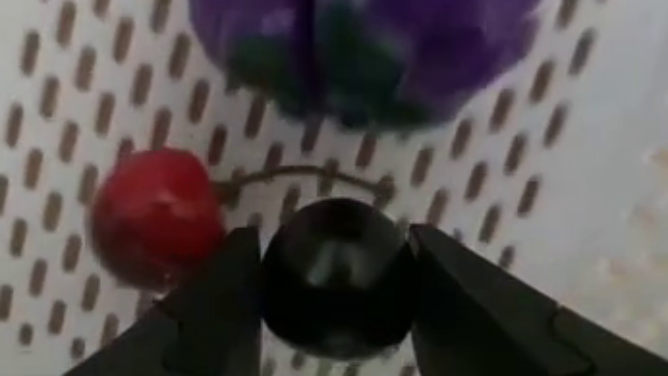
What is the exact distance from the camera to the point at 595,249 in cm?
13.4

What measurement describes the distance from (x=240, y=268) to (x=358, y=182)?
0.045 m

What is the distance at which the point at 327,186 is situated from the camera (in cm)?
12.6

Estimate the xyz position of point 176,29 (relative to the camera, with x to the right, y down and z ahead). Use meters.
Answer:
(-0.031, -0.031, 0.118)

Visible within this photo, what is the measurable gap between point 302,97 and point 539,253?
2.70 inches

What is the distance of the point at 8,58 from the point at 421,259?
88 millimetres

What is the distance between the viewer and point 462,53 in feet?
0.276

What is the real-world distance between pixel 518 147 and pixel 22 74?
0.328ft

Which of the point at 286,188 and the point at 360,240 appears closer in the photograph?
the point at 360,240

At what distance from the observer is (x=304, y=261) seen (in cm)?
9.7

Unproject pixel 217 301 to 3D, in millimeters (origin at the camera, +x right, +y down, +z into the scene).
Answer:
(-14, 14, 75)

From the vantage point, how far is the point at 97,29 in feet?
0.382

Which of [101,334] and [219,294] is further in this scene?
[101,334]

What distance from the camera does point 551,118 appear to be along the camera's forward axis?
5.02 inches

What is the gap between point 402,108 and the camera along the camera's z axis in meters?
0.089

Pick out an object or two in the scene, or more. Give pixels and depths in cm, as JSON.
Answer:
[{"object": "small dark red fruit", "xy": [157, 218], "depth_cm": 10.4}, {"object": "small blackish fruit", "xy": [333, 274], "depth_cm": 9.6}]

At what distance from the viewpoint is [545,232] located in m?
0.132

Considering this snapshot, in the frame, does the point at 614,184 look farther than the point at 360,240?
Yes
